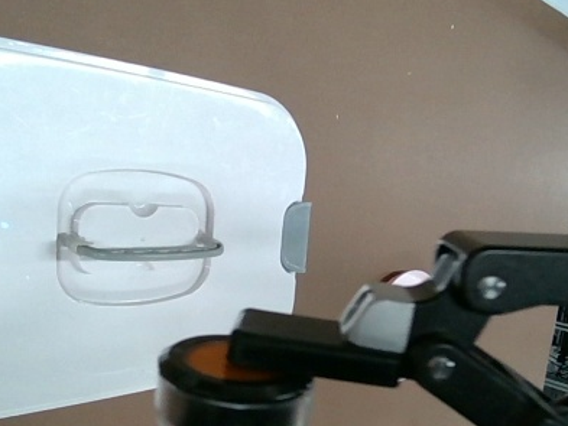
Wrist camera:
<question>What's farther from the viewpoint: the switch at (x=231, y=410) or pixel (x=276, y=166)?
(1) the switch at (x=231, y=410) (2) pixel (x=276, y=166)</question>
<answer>(2)</answer>
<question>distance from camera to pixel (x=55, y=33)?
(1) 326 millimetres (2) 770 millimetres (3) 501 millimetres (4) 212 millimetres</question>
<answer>(3)</answer>
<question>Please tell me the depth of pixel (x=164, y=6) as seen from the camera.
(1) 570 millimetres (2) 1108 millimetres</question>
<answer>(1)</answer>
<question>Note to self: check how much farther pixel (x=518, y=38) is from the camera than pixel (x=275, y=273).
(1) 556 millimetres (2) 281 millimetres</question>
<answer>(1)</answer>
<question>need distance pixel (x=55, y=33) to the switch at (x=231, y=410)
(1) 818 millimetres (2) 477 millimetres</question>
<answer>(2)</answer>
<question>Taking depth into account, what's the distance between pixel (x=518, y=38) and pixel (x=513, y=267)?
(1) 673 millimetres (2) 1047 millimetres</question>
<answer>(2)</answer>
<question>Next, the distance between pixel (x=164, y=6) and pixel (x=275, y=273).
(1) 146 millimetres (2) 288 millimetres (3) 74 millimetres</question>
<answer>(2)</answer>
